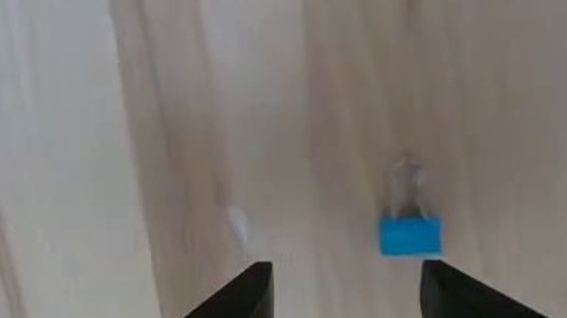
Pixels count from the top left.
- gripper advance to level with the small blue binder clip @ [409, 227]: 0.8 inches
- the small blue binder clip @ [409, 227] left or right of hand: right
